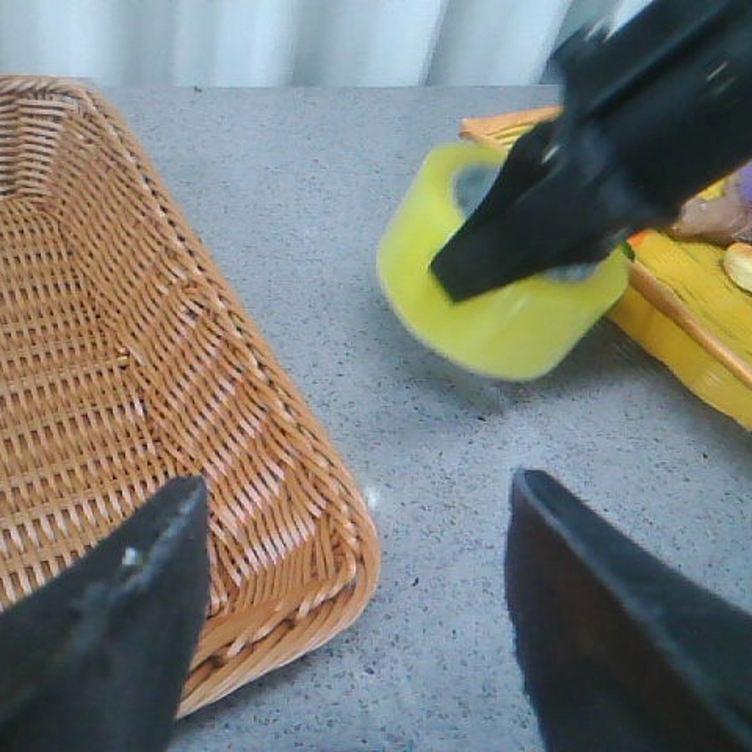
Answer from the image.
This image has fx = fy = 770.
Question: How far am I from the brown wicker basket at pixel (61,356), measured at the fingertips in cm? Tell me briefly.
Answer: The brown wicker basket at pixel (61,356) is located 26.7 cm from the end effector's fingertips.

